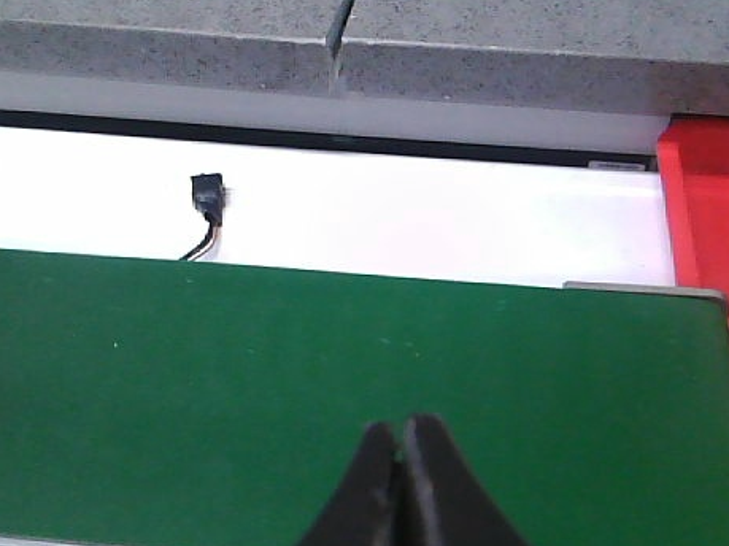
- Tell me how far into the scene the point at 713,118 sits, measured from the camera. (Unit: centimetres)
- The point at 713,118 sits about 49.8 cm away.
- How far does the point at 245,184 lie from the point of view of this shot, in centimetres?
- That's 54.9 cm.
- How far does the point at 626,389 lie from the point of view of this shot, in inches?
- About 13.4 in from the camera.
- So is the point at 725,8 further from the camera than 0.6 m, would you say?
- No.
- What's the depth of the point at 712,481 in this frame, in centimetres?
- Roughly 31.1 cm.
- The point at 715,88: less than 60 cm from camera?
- Yes.
